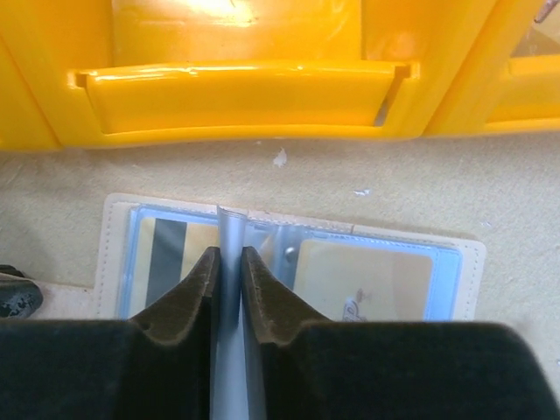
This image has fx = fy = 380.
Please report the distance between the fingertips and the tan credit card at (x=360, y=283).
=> 2.3 inches
